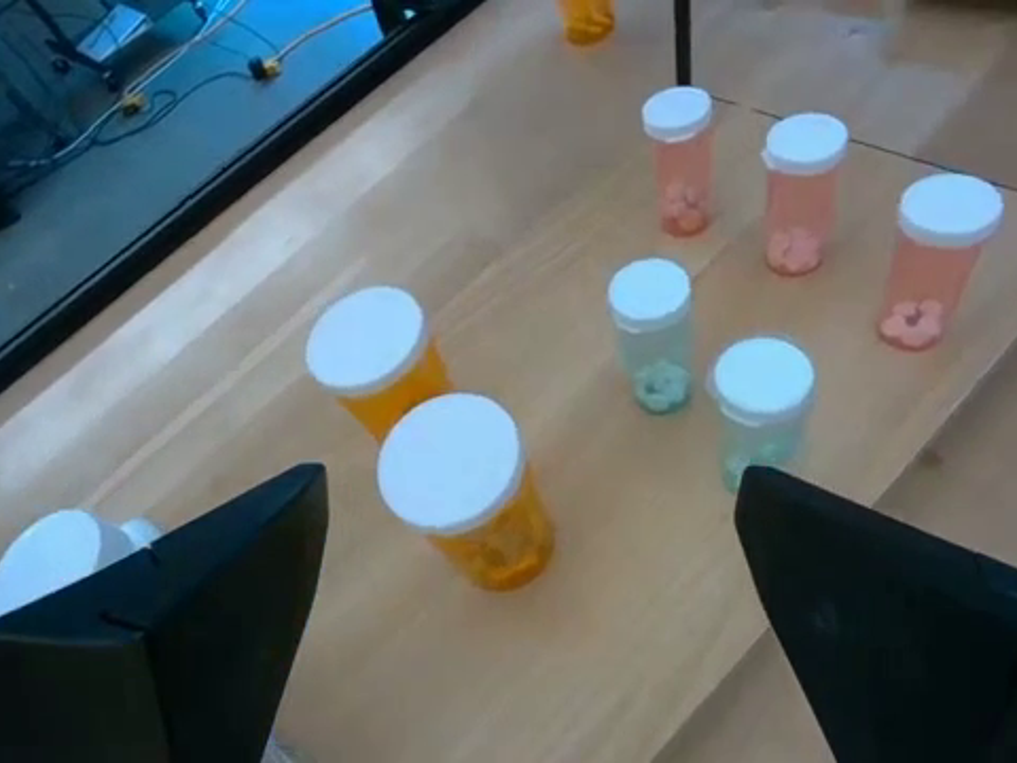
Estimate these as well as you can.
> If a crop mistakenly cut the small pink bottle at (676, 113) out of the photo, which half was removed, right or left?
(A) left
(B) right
B
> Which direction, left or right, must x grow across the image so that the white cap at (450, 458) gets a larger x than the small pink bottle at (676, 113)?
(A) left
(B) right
A
